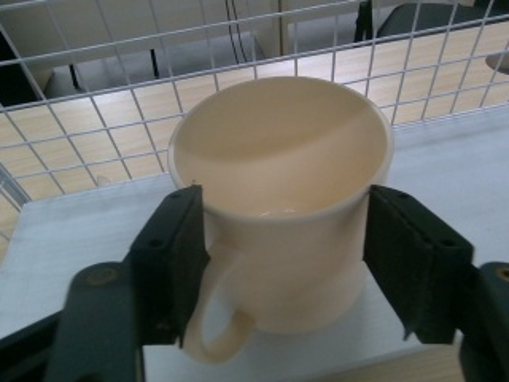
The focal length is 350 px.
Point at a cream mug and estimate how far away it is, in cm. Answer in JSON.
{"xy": [282, 144], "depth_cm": 18.1}
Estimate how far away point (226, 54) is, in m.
1.710
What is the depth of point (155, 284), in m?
0.071
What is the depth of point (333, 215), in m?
0.092
